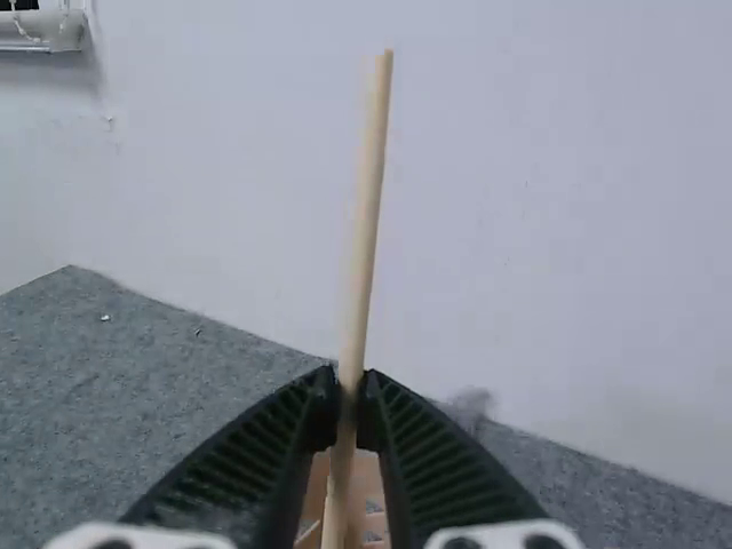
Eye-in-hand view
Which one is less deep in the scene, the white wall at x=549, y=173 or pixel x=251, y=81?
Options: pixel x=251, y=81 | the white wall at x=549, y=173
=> the white wall at x=549, y=173
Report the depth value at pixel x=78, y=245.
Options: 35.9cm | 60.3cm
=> 60.3cm
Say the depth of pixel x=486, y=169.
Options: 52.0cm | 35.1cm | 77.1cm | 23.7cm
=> 35.1cm
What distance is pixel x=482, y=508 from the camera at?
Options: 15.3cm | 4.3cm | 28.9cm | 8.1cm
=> 8.1cm
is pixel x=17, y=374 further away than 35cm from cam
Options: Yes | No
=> Yes
